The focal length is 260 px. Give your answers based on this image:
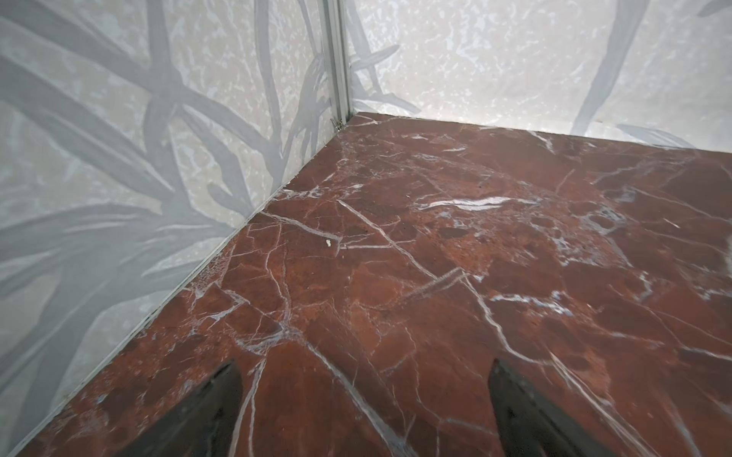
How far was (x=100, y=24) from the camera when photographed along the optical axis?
19.4cm

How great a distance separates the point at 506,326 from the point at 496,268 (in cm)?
4.9

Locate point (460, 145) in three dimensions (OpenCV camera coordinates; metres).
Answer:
(0.135, -0.109, 0.362)

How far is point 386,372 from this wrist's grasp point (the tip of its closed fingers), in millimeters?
86

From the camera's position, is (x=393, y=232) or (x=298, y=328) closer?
(x=298, y=328)

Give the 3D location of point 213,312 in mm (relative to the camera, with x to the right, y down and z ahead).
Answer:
(-123, 64, 208)

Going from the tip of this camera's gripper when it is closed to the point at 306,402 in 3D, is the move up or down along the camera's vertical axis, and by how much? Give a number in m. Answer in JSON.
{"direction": "down", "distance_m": 0.052}

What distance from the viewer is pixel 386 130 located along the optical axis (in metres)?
0.409

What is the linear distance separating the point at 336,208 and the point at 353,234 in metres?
0.045

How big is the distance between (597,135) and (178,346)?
1.843 feet

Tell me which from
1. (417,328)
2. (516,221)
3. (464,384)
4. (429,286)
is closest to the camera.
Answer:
(464,384)

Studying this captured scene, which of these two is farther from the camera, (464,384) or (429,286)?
(429,286)

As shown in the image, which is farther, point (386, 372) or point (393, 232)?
point (393, 232)

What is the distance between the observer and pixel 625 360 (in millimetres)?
165

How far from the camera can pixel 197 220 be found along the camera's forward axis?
0.295 metres

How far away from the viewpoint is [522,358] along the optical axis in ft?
0.556

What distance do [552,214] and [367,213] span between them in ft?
0.614

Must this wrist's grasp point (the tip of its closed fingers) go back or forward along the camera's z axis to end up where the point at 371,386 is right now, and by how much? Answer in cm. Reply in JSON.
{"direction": "forward", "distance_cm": 7.0}

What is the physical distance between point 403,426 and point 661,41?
19.00 inches

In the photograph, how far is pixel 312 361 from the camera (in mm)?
177

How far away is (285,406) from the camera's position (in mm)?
160

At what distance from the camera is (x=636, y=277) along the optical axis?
20.5 centimetres

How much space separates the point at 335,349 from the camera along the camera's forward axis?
18.2 centimetres

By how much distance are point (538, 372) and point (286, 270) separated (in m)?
0.201

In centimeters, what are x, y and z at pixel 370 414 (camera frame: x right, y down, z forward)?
(0.3, 10.5, 15.4)

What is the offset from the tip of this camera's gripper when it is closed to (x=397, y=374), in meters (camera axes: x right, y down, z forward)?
(0.022, 0.039, 0.074)

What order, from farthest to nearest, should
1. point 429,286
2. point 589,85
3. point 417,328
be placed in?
point 589,85
point 429,286
point 417,328
